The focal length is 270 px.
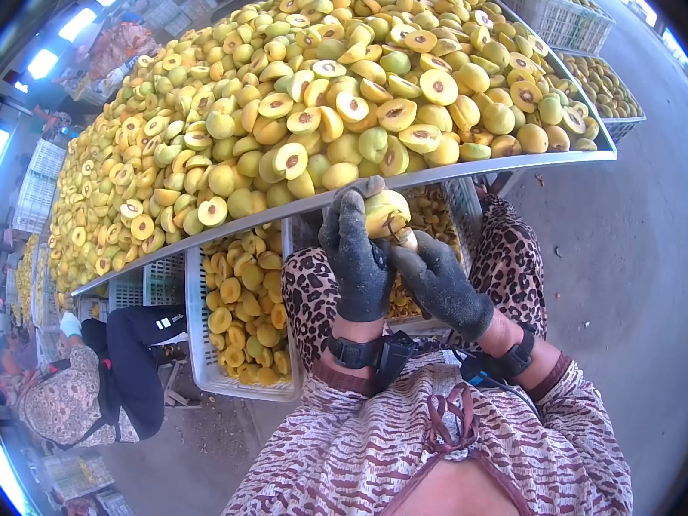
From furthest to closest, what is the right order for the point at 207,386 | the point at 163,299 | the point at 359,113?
the point at 163,299, the point at 207,386, the point at 359,113

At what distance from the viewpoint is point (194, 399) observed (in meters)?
0.90

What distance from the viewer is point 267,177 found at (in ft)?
1.48

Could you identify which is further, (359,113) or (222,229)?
(222,229)

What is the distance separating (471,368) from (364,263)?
0.606ft

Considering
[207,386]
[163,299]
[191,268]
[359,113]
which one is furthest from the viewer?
[163,299]

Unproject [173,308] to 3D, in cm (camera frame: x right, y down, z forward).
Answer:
(-61.1, 17.9, 79.3)

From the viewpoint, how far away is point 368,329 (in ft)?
0.97

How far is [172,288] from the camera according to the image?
931mm

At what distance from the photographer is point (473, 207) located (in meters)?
0.55

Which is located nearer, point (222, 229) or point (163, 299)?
point (222, 229)

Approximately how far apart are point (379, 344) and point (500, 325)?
0.471 feet

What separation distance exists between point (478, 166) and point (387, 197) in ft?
0.73

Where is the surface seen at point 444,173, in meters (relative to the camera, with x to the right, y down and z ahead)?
(0.165, -0.139, 0.395)

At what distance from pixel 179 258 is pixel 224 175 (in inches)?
27.39

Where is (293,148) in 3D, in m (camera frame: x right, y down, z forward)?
(-0.082, -0.181, 0.402)

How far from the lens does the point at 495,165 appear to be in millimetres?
368

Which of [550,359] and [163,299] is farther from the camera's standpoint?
[163,299]

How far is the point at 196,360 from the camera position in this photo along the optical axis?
653 mm

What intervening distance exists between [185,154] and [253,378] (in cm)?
60.7

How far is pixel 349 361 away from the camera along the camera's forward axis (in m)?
0.29

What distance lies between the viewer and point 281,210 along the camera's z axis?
18.20 inches

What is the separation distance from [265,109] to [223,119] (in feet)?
0.31
